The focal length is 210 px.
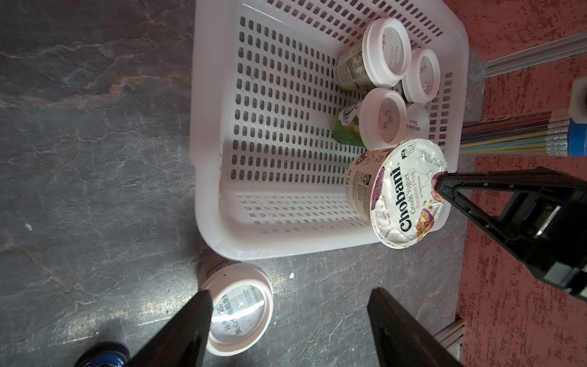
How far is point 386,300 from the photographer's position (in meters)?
0.084

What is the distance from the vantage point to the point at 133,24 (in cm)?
18.3

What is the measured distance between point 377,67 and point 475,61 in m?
0.523

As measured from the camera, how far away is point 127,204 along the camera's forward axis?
19.2 centimetres

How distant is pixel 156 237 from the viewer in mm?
207

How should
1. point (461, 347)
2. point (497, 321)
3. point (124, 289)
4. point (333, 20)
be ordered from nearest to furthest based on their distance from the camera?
point (124, 289) < point (333, 20) < point (497, 321) < point (461, 347)

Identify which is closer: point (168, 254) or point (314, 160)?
point (168, 254)

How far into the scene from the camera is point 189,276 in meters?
0.227

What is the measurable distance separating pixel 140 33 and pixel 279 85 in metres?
0.141

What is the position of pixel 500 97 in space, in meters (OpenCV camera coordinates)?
(0.603, -0.235, 0.609)

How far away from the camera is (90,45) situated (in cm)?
17.0

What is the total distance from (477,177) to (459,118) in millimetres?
164

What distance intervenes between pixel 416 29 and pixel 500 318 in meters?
0.767

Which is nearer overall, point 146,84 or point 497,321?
point 146,84

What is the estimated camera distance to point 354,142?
0.906 ft

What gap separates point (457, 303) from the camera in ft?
2.237

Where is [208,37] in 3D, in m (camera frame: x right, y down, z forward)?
(-0.051, -0.081, 0.122)

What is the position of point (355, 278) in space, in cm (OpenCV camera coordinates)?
(11.1, 15.9, 37.4)

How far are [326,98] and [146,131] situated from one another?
0.733 ft

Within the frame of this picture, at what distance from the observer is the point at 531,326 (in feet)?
1.802

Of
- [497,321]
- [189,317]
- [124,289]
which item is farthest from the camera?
[497,321]

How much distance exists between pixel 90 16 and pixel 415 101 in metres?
0.359

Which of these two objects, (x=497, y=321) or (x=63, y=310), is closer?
(x=63, y=310)
